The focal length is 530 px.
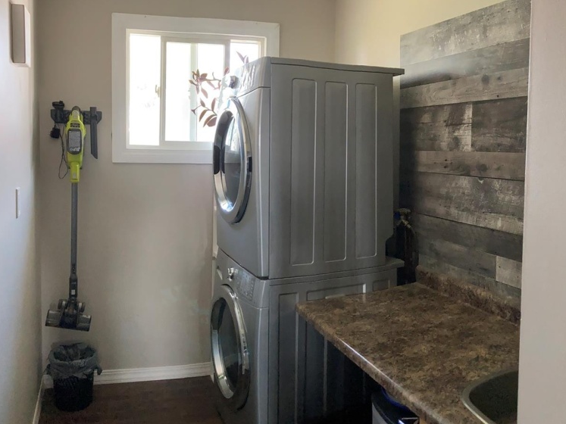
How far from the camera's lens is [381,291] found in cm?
219

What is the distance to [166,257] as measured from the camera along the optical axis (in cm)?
308

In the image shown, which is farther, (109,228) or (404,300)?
(109,228)

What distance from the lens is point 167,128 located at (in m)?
3.09

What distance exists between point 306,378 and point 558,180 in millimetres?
1567

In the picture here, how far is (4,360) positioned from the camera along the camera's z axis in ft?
5.74

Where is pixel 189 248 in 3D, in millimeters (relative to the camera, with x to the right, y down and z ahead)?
(-543, 213, 3098)

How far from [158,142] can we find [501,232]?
6.44ft

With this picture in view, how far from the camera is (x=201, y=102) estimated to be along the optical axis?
311cm

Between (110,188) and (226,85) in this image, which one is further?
(110,188)

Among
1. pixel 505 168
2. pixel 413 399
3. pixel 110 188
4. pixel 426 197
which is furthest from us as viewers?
pixel 110 188

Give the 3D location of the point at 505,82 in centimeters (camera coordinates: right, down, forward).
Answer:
(76, -44, 182)

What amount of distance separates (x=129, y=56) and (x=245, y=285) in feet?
5.22

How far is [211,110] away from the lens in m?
3.13

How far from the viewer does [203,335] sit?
125 inches

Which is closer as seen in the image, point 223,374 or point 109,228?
point 223,374

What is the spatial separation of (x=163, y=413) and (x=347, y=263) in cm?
134

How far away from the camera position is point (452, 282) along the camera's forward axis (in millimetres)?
2100

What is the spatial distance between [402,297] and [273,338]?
1.74 ft

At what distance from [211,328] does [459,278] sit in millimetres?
1235

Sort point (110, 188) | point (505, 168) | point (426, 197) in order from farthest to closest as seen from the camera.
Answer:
1. point (110, 188)
2. point (426, 197)
3. point (505, 168)

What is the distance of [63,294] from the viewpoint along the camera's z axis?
9.69 ft

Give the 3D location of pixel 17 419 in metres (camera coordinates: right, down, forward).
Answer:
(-0.99, 0.78, 2.00)
